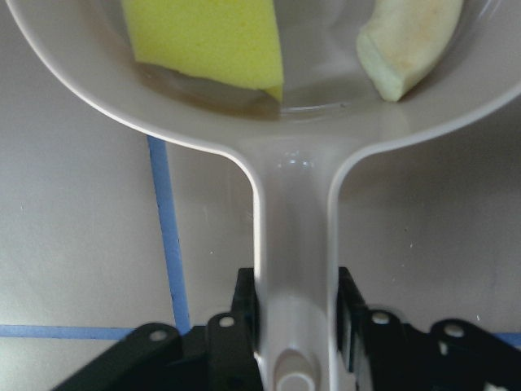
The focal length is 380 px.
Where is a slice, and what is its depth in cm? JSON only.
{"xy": [405, 36], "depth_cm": 16.4}
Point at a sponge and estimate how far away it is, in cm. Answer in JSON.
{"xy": [223, 41], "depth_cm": 16.6}
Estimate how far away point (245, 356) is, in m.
0.086
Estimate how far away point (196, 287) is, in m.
0.235
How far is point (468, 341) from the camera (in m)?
0.098
